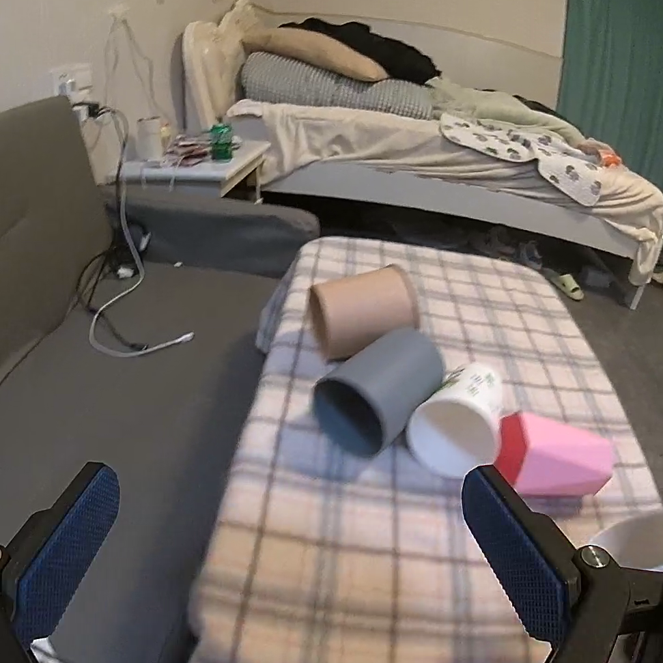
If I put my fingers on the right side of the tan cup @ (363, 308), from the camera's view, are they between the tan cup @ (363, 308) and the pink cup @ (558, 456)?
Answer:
yes
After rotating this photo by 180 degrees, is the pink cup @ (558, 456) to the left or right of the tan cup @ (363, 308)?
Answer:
left
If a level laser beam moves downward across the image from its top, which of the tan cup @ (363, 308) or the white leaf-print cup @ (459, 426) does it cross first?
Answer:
the tan cup
